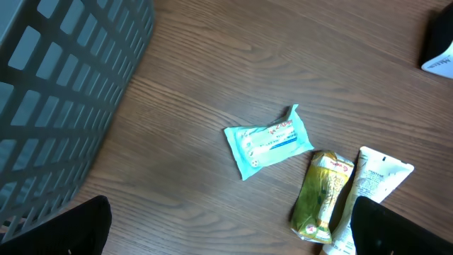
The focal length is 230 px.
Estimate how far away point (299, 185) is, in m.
0.383
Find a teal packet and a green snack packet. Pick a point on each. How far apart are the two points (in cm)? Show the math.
Teal packet: at (263, 145), depth ≈ 35.0 cm
Green snack packet: at (330, 168), depth ≈ 34.1 cm
Difference in the image plane ≈ 10.5 cm
Depth difference = 35.0 − 34.1 = 0.9 cm
Distance = √(difference in the image plane² + depth difference²) = √(10.5² + 0.9²) = 10.5 cm
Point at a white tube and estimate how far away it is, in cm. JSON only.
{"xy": [383, 171], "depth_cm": 35.8}
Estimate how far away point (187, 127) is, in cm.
37.1
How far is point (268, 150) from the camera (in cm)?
35.2
